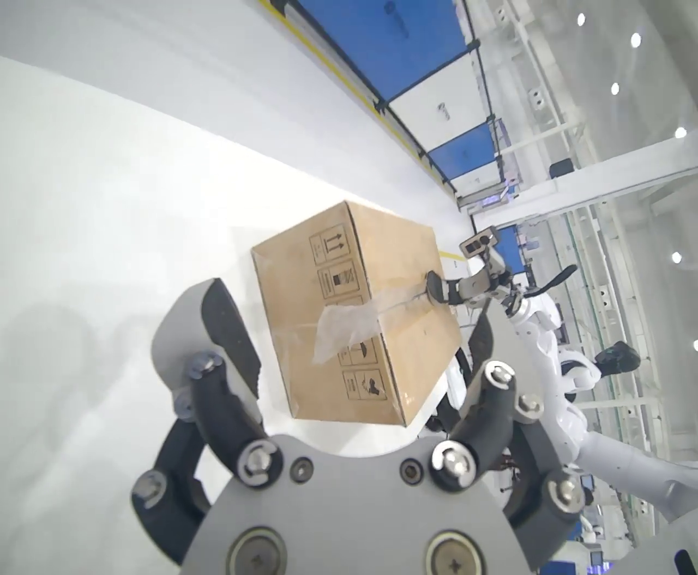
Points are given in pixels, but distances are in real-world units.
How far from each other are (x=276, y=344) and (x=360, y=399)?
0.130 metres

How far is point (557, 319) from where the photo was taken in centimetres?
46.6

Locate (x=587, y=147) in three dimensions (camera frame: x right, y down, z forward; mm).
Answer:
(4486, -2727, 4733)

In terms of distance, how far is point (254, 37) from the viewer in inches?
56.55

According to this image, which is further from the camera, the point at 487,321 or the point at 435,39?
the point at 435,39

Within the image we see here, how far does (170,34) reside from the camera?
3.261ft

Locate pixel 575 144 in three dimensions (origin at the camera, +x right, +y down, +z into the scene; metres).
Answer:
(4.289, -2.821, 4.823)

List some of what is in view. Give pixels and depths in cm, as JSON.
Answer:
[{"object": "cardboard box", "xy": [372, 262], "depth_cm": 27.0}, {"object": "table", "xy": [108, 190], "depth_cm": 23.0}]

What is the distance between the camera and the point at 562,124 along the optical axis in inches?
190.53

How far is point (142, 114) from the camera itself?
0.869 ft

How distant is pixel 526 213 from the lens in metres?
5.246

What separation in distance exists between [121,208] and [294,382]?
0.259 metres

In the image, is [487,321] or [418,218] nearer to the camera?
[487,321]

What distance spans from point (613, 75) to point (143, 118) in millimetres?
6864

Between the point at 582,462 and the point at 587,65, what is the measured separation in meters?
7.053

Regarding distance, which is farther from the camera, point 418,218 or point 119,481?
point 418,218

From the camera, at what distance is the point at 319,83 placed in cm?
195.1

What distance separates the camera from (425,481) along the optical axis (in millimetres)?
55
